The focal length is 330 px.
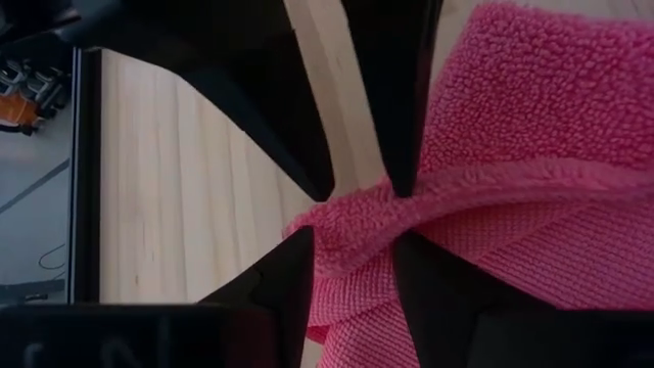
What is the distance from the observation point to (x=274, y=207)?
0.631ft

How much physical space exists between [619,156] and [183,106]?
0.858ft

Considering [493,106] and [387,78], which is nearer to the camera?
[387,78]

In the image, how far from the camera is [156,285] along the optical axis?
0.245 meters

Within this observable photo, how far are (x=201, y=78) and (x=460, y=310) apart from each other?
86mm

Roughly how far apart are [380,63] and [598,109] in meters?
0.078

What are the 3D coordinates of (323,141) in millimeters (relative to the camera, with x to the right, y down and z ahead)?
(-2, -16, 119)

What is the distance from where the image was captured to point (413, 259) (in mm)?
85

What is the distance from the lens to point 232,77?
3.53 inches

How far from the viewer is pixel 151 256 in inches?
9.99

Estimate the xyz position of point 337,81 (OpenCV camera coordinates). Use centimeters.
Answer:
(0.4, -5.7, 17.9)

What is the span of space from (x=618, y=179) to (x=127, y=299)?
1.036 ft

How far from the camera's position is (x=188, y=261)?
22.9 centimetres

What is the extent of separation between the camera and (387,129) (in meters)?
0.088

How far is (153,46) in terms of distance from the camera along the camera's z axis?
8.4cm

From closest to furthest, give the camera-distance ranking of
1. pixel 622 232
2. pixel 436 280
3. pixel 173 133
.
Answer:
pixel 436 280 < pixel 622 232 < pixel 173 133

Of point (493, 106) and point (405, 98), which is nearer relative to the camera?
point (405, 98)

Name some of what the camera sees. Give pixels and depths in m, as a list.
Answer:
- pink towel (531,184): 0.106 m
